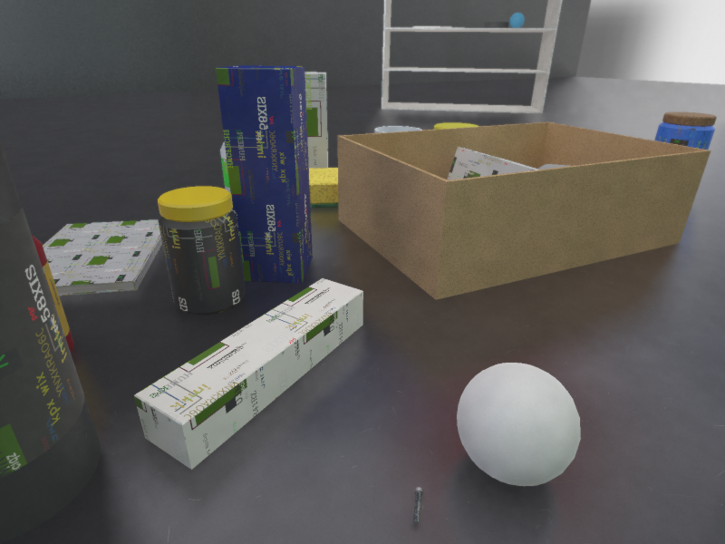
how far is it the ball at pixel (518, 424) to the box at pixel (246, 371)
The distance is about 168 millimetres.
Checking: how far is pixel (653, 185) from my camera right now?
The depth is 528 millimetres.
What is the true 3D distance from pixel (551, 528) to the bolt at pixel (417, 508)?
About 70 millimetres.
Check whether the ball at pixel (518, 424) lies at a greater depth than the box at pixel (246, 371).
no
